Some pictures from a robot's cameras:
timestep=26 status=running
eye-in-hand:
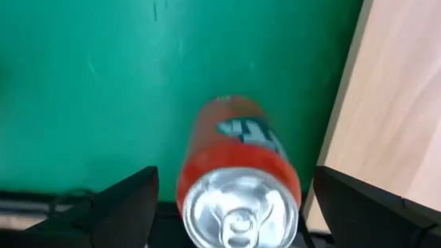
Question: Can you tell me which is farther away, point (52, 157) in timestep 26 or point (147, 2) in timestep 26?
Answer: point (52, 157) in timestep 26

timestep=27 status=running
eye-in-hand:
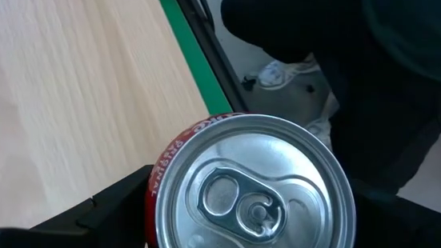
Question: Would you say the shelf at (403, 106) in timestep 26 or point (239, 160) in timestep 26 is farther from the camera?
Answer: the shelf at (403, 106) in timestep 26

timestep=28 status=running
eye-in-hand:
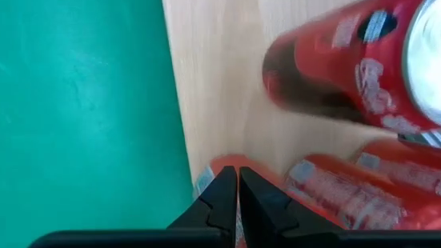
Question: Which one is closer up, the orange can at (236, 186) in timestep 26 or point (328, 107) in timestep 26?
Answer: the orange can at (236, 186) in timestep 26

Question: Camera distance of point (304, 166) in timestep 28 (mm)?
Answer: about 199 millimetres

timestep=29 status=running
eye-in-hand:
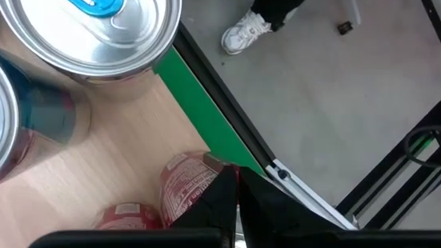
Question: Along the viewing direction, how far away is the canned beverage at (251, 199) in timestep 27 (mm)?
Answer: about 78 millimetres

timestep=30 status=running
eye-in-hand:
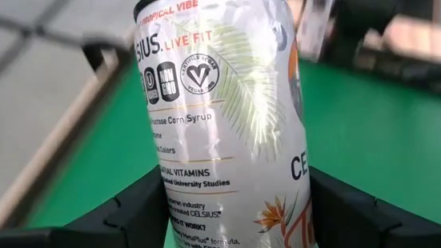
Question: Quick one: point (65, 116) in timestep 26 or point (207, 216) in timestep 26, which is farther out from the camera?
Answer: point (65, 116) in timestep 26

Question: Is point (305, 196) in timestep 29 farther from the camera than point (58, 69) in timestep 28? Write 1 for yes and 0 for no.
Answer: 1

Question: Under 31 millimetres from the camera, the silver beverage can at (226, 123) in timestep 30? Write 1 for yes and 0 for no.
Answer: 0

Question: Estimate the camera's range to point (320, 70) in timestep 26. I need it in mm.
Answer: about 205 millimetres

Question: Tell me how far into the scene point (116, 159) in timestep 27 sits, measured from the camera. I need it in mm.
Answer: about 152 millimetres

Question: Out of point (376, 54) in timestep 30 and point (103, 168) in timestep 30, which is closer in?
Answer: point (103, 168) in timestep 30

